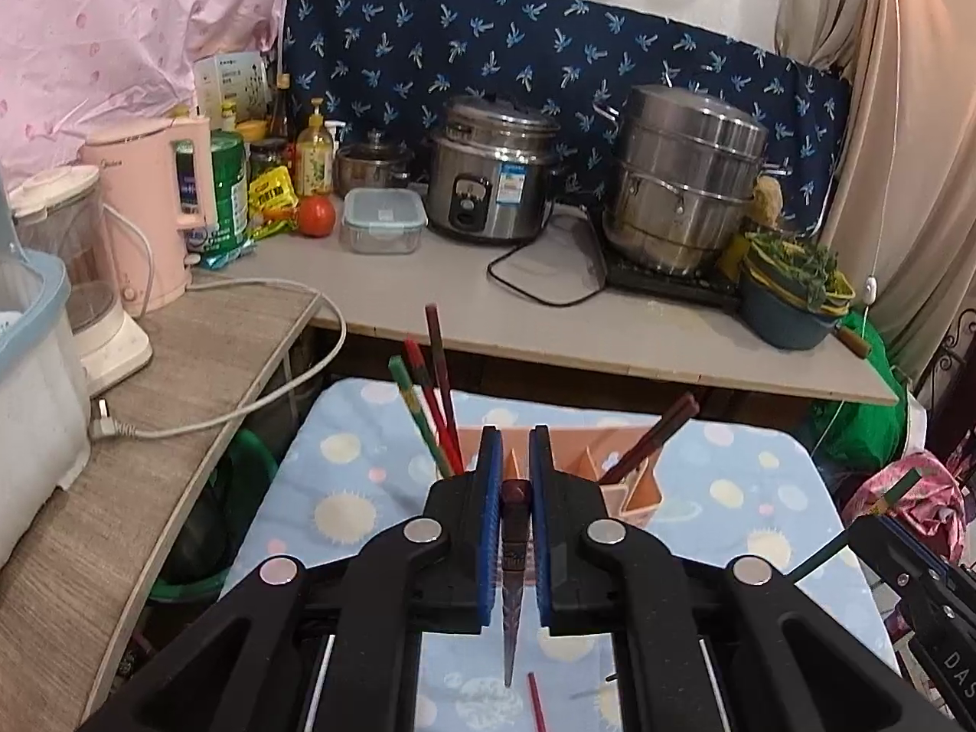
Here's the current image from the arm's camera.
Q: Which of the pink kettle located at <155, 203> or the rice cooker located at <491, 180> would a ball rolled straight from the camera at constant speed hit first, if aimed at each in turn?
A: The pink kettle
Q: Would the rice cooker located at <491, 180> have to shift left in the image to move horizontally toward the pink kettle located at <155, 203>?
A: Yes
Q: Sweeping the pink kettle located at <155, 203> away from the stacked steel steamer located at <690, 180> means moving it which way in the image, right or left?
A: Left
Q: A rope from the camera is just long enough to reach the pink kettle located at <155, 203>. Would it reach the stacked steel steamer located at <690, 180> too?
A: No
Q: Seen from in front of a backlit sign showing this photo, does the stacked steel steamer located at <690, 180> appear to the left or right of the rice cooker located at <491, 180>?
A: Right
